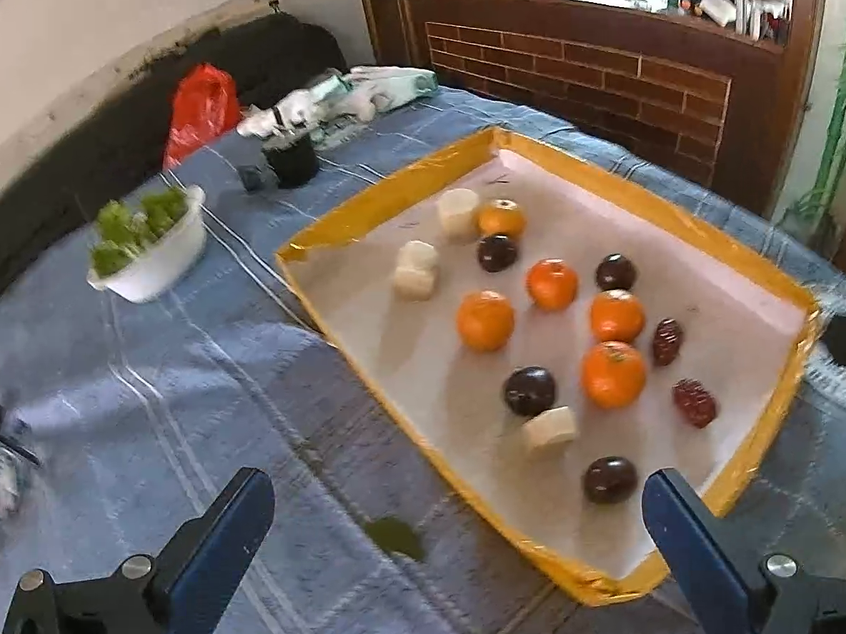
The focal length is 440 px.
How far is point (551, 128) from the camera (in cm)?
44.6
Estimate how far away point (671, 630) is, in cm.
15.8
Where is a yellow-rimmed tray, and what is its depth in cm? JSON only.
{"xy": [389, 188], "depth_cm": 34.5}
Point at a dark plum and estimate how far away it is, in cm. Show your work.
Location: (530, 390)
Endpoints: (503, 400), (556, 382)
Size in the image = sqrt((556 - 503)^2 + (400 - 382)^2) = 56 px
Actual size: about 3.1 cm
Distance = focal length * actual size / size in the image = 440 * 3.1 / 56 = 24.4 cm
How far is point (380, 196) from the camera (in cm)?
34.4
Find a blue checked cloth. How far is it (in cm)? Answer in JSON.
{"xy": [174, 377], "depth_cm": 29.1}
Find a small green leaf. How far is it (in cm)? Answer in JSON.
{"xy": [399, 537], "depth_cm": 21.2}
